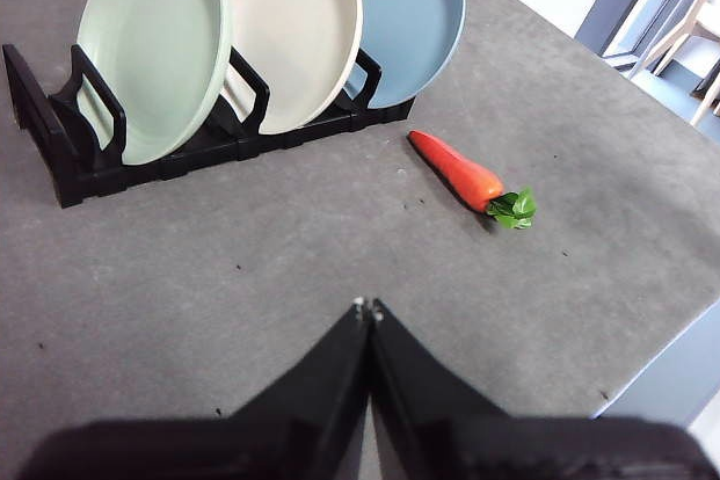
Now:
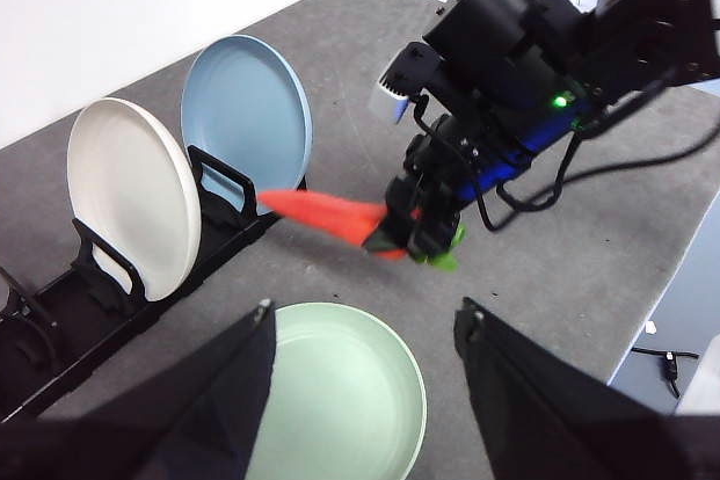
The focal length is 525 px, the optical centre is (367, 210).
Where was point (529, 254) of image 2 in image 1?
[598, 236]
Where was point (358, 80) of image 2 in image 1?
[464, 47]
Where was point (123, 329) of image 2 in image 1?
[228, 147]
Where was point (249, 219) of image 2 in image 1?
[359, 107]
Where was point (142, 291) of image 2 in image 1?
[260, 119]
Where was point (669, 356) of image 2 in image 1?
hidden
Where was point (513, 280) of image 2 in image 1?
[582, 249]
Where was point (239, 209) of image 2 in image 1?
[353, 94]
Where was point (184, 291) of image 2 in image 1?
[287, 143]
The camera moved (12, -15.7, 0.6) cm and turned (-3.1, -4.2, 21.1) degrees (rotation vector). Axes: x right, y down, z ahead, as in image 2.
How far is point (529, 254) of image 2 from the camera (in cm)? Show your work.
In image 1: (598, 236)
Lens distortion: small
Without the rotation = (598, 236) rotated by (3.1, 4.2, -21.1) degrees = (634, 113)
Shift in y = 113 − 254 = -141 px
Pixels from centre = 113 − 210 = -97 px
Depth = (focal length × move down − pixels from centre × move ahead) ÷ shift = (525 × (-15.7) − (-97) × 0.6) ÷ (-141) = (-8242.5 − (-58.2)) ÷ (-141) = -8184.3 ÷ (-141) = 58.0 cm
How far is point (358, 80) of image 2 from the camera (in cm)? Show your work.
In image 1: (464, 47)
Lens distortion: small
Without the rotation = (464, 47) rotated by (3.1, 4.2, -21.1) degrees = (433, -18)
Shift in y = -18 − 80 = -98 px
Pixels from centre = -18 − 210 = -228 px
Depth = (focal length × move down − pixels from centre × move ahead) ÷ shift = (525 × (-15.7) − (-228) × 0.6) ÷ (-98) = (-8242.5 − (-136.8)) ÷ (-98) = -8105.7 ÷ (-98) = 82.7 cm
